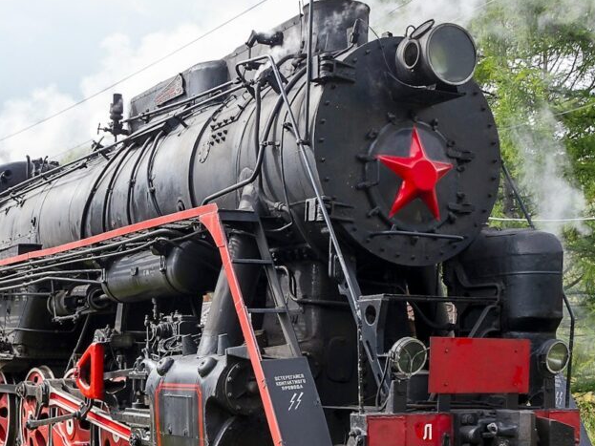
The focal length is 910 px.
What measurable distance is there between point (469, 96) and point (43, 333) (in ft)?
15.7

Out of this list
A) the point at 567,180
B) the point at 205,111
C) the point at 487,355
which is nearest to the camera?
the point at 487,355

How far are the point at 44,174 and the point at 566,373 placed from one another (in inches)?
249

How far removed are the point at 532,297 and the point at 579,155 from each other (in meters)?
8.00

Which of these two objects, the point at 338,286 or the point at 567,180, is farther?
the point at 567,180

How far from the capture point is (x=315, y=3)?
6.47m

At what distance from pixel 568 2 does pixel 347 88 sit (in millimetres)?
9122

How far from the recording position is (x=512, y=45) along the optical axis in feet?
47.0

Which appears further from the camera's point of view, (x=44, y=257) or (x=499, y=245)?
(x=44, y=257)

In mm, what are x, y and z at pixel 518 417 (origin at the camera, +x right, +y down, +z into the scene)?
(1216, 1080, 5158)

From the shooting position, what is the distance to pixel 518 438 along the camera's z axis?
16.8ft

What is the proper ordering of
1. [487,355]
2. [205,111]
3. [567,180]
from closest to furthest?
[487,355]
[205,111]
[567,180]

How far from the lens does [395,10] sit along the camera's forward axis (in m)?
16.4

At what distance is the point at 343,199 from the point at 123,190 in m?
2.82

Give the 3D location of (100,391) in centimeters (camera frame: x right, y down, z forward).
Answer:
(-163, 139, 741)

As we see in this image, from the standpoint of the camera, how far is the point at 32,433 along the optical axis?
29.8ft

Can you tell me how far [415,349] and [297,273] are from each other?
1.16m

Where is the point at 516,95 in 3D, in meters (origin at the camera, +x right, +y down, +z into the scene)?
(3.10, -1.82, 13.29)

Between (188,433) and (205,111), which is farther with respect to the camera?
(205,111)

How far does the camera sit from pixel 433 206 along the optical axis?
5825mm

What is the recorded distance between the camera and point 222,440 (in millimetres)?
5426

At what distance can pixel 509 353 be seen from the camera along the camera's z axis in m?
5.39

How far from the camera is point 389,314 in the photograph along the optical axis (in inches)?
236
